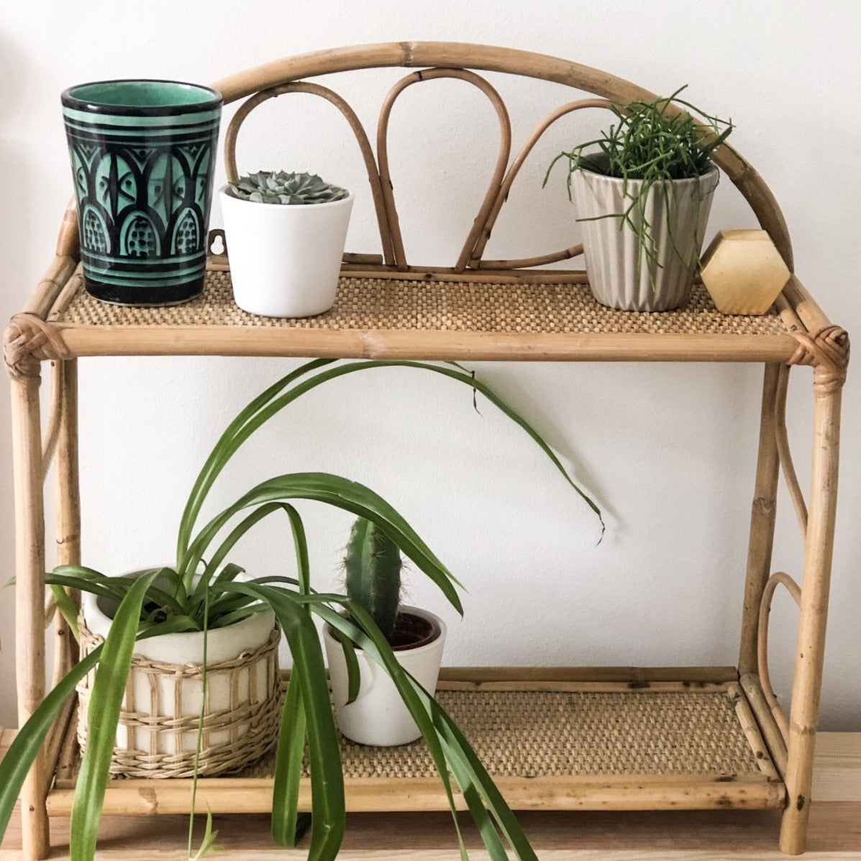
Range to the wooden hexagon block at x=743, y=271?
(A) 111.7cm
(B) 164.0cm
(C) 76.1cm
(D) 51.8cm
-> A
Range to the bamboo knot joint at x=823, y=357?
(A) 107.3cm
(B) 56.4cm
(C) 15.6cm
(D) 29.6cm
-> A
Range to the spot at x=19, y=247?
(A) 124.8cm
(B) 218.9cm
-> A
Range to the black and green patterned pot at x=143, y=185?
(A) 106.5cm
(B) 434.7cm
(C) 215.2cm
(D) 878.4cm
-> A
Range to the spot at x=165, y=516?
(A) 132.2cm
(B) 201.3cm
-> A
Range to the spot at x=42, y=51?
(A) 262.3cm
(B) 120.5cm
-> B
